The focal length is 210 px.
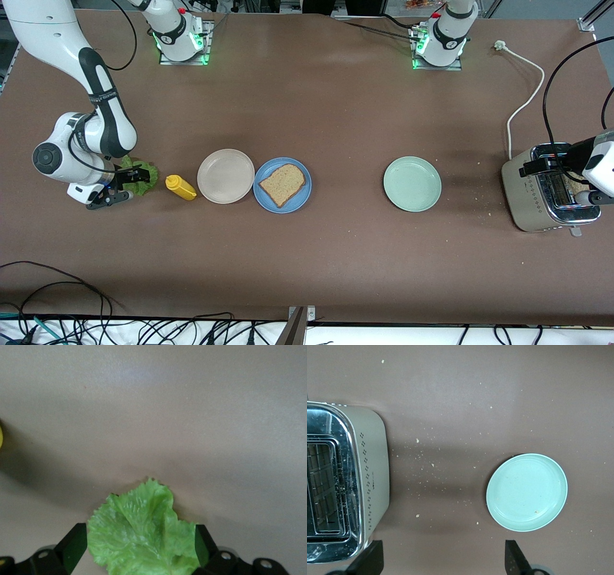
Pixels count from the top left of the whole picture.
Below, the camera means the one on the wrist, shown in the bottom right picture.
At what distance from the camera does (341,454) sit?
0.284 metres

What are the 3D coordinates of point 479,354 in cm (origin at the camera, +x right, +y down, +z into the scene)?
(4.0, -22.4, 44.4)

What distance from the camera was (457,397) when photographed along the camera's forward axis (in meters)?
0.459

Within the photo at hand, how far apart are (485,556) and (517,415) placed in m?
0.372

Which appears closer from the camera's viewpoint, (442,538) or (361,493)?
(361,493)

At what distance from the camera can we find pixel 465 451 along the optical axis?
48.4cm

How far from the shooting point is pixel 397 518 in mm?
504

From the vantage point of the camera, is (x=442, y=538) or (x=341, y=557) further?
(x=442, y=538)

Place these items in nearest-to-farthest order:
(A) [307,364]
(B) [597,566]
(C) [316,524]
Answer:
(C) [316,524] < (A) [307,364] < (B) [597,566]

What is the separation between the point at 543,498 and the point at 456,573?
0.308 m

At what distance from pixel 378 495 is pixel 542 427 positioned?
0.389 metres

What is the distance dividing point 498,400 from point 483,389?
0.140ft

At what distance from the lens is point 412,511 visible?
50.4 cm

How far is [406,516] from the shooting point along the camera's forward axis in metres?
0.505

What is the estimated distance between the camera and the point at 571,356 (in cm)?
46.0

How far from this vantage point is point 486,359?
448 mm

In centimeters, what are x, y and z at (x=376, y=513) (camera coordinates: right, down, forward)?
(-15.7, 10.0, 38.1)
